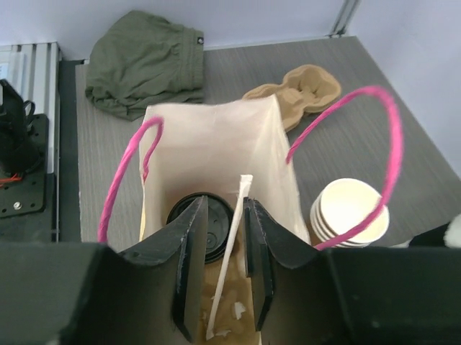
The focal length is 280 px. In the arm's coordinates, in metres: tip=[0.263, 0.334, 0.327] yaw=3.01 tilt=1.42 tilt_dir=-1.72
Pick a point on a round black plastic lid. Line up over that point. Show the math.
Round black plastic lid: pixel (220, 211)
Going straight down, the gripper lands at: (204, 293)
Gap right in the image ≈ 0.011 m
Gap up in the image ≈ 0.077 m
Image right, in the arm's axes = (cos(yaw), sin(yaw)) = (cos(3.01), sin(3.01)) = (-0.991, 0.131)
Image up, in the arm's axes = (-sin(yaw), cos(yaw)) = (-0.131, -0.991)
Move = gap right × image right + gap up × image up = 0.011 × (-0.991, 0.131) + 0.077 × (-0.131, -0.991) = (-0.021, -0.075) m
New position = tip + move = (0.263, 0.334) + (-0.021, -0.075) = (0.242, 0.259) m
Distance to move = √((-0.021)² + (-0.075)²) = 0.078 m
Lined up before the move (within 0.02 m)? 0.078 ≥ 0.02, so no
